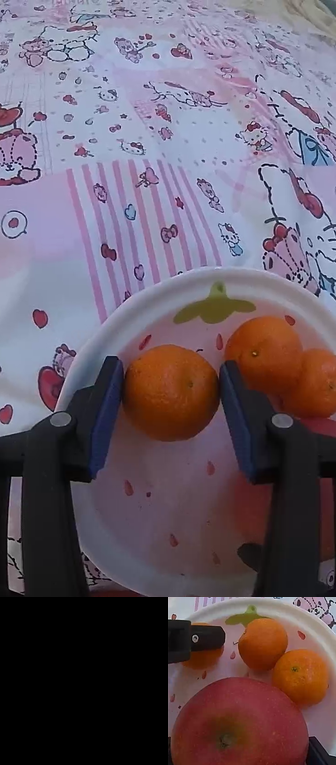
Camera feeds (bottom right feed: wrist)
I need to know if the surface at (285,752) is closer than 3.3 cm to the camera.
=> no
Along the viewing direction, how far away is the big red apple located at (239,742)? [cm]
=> about 7.8 cm
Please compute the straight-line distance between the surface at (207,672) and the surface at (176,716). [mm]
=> about 53 mm
